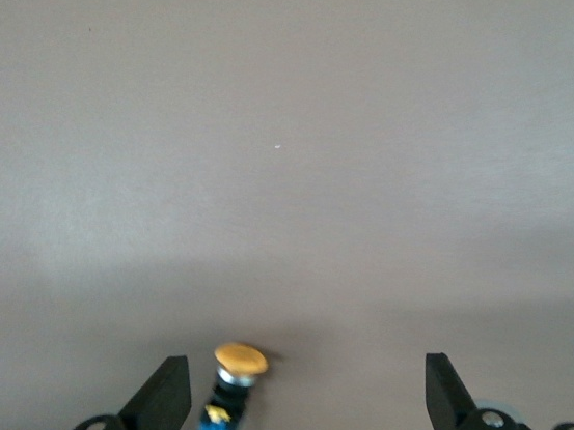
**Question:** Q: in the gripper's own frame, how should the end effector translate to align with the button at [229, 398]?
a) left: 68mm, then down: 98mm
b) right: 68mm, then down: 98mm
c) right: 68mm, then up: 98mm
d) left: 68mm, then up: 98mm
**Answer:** a)

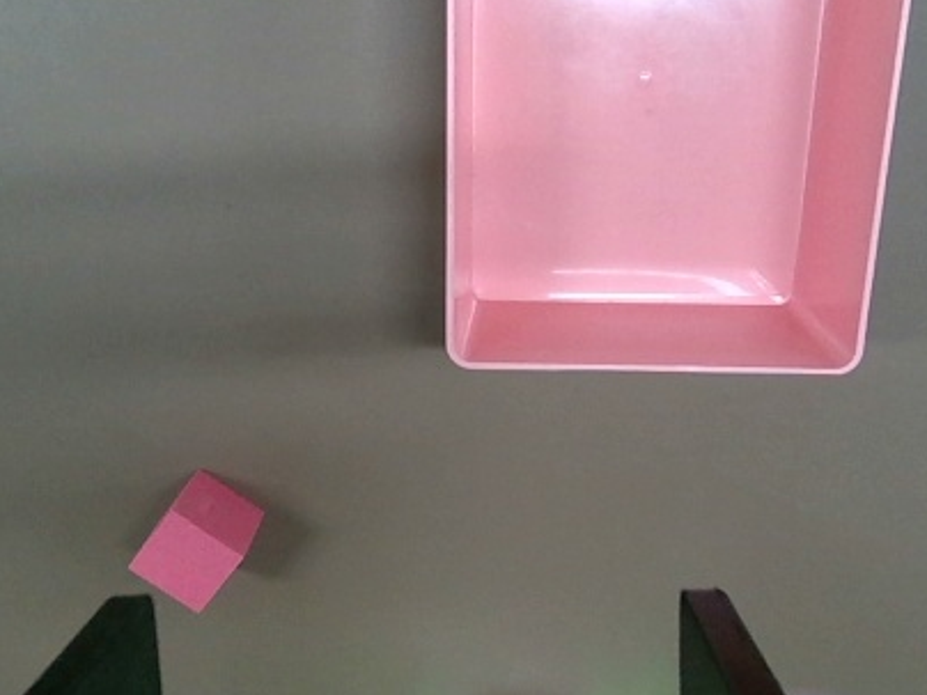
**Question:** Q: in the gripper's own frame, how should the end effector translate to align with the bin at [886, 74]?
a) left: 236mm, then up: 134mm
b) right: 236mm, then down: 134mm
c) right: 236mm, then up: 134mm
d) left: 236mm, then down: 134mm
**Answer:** c)

